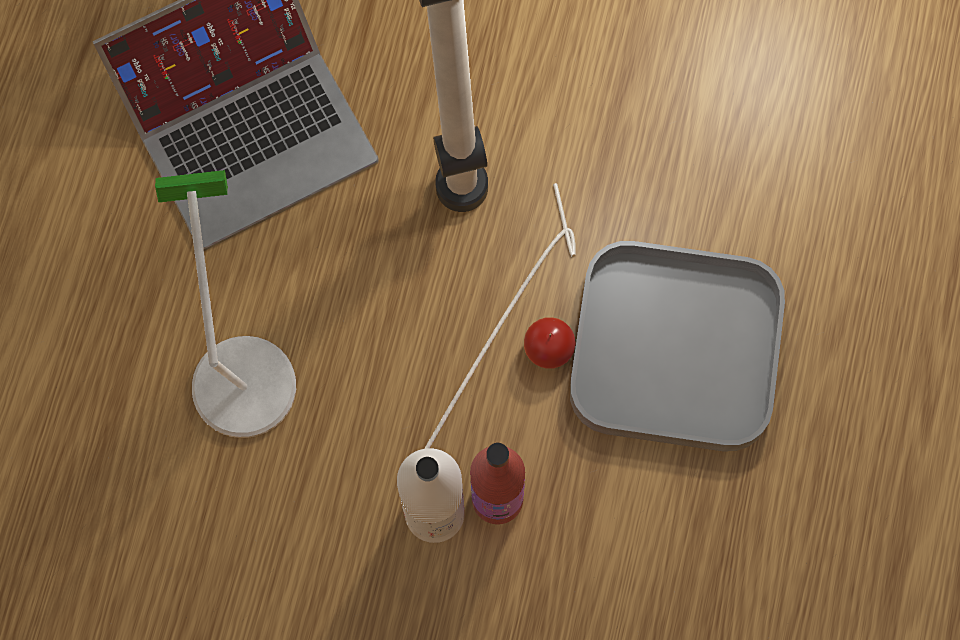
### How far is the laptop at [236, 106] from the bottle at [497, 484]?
0.8 metres

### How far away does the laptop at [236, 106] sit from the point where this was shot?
2.9 metres

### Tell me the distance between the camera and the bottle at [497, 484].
2.5 metres

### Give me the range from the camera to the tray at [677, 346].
2.8 metres

